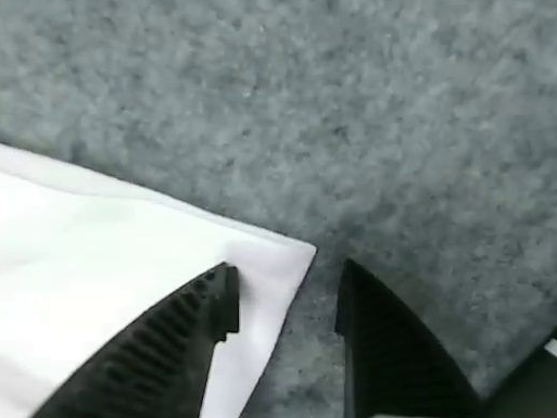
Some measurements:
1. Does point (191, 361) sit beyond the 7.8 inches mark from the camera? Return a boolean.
false
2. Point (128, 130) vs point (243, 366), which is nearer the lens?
point (128, 130)
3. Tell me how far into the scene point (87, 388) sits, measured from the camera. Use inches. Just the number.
3.4
